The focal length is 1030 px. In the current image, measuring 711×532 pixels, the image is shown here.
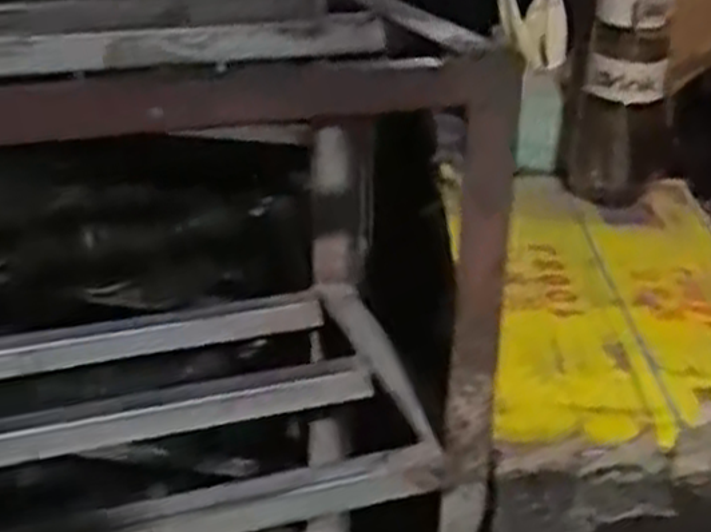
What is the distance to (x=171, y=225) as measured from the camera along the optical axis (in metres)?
1.191

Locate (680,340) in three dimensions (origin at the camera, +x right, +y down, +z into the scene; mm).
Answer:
(222, 50, 699)

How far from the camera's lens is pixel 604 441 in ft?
1.942

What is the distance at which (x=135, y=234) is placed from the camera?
46.96 inches

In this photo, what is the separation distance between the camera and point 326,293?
0.730m

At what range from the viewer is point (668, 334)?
706 mm

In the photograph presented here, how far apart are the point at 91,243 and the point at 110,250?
0.024 meters

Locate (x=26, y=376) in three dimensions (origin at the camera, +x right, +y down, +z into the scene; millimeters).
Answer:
(-212, 71, 670)

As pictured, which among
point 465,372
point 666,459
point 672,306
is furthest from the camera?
point 672,306

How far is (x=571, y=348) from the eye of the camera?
0.683 m

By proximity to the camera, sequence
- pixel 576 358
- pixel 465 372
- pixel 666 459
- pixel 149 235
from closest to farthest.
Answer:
pixel 465 372
pixel 666 459
pixel 576 358
pixel 149 235

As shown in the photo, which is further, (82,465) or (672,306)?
(672,306)

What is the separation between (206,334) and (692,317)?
0.346m

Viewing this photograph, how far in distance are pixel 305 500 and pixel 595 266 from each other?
1.172ft

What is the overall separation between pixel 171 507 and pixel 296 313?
0.791 feet

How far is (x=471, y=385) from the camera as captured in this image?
0.530 m

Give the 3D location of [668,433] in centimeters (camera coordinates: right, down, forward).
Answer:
(18.3, 9.8, 60.0)

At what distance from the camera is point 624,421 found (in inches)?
23.97

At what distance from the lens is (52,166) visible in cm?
117.7

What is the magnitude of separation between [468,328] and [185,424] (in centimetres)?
18.8

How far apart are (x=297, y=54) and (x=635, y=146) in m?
0.486

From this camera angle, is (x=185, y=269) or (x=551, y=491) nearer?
(x=551, y=491)
